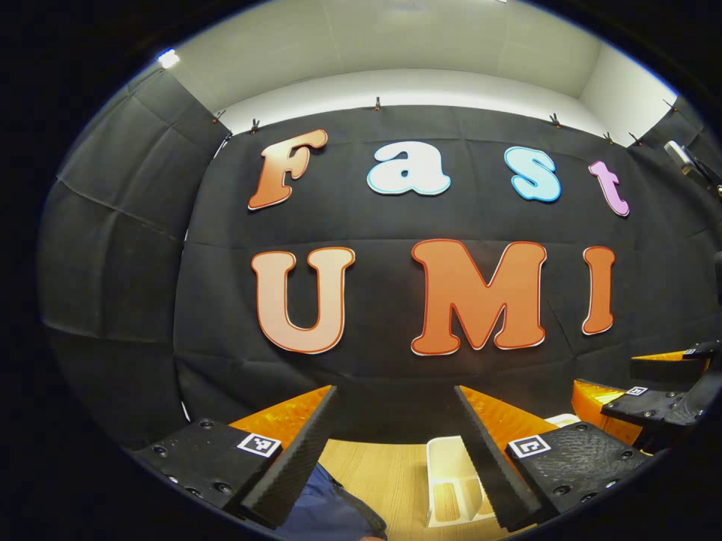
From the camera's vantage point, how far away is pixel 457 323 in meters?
0.54

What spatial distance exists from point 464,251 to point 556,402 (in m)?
0.63

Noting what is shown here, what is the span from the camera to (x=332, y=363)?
0.59 metres

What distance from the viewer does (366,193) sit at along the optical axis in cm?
63.8

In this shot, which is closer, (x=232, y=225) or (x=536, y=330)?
(x=536, y=330)

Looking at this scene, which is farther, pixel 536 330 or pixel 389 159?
pixel 389 159

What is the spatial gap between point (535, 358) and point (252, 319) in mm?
817

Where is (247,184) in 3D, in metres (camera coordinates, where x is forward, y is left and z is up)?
(0.722, 0.406, 0.336)

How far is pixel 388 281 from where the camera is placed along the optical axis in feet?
1.93

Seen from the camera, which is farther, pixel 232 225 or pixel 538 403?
pixel 232 225

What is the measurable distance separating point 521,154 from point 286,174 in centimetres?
77.5

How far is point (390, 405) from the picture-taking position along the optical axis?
560mm

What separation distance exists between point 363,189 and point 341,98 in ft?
1.79

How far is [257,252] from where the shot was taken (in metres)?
0.67

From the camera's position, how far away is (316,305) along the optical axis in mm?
614

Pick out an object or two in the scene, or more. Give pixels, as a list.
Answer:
- white rack [451,481]
- wooden table [386,466]

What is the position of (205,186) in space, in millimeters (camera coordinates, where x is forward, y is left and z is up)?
(751, 627, 371)

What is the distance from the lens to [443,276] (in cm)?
55.8
